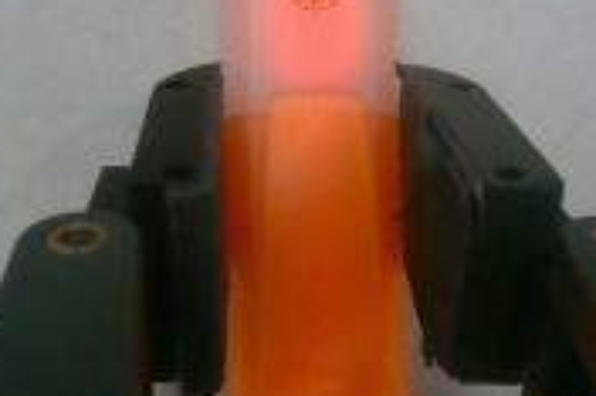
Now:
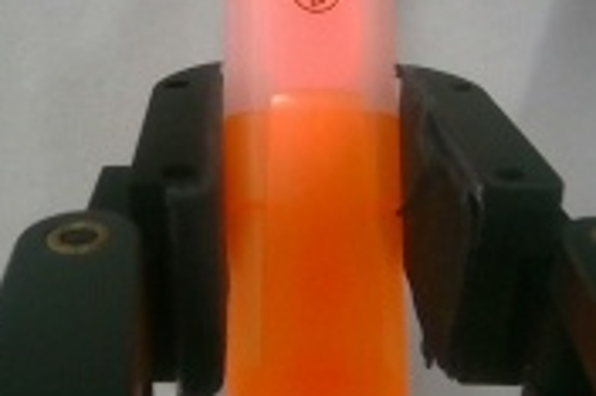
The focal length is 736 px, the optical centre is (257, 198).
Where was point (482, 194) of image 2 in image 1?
on the gripper
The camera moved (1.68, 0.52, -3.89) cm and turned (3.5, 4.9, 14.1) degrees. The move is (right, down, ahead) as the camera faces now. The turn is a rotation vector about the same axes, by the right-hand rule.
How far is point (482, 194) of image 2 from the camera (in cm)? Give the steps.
In image 1: it moves with the camera, so can't triangulate
Depth ≈ 7.2 cm
